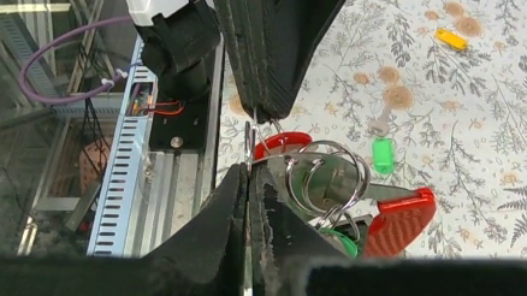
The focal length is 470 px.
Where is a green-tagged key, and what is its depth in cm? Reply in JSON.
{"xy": [382, 146], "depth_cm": 57.2}
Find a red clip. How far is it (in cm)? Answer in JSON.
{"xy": [402, 218], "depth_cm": 16.6}
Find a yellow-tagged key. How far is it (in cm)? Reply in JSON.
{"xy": [454, 40], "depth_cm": 67.3}
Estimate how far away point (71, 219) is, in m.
0.534
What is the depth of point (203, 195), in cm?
54.7
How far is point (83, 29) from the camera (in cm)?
71.5
